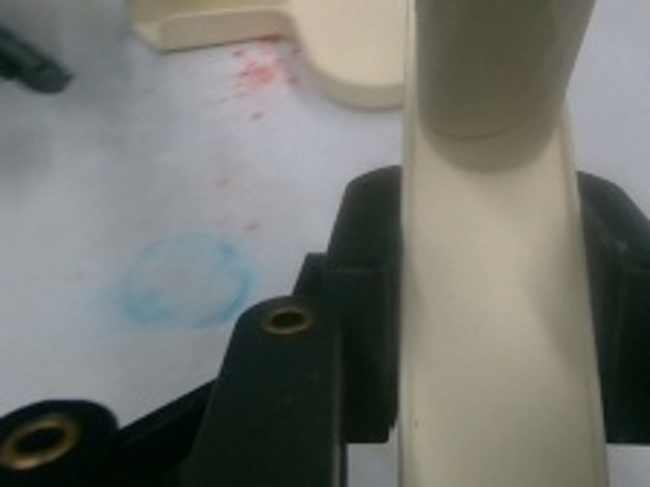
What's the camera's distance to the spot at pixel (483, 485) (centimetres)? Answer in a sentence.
The camera is separated from the spot at pixel (483, 485) by 7 centimeters.
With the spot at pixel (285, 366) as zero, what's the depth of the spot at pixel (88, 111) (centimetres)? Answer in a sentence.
The spot at pixel (88, 111) is more remote from the camera than the spot at pixel (285, 366) by 26 centimeters.
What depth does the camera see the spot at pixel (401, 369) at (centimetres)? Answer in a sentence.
The distance from the camera to the spot at pixel (401, 369) is 8 centimeters.
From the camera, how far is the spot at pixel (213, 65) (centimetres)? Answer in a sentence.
Looking through the camera, the spot at pixel (213, 65) is about 34 centimeters away.
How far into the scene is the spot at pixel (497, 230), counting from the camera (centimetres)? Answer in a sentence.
The camera is separated from the spot at pixel (497, 230) by 9 centimeters.
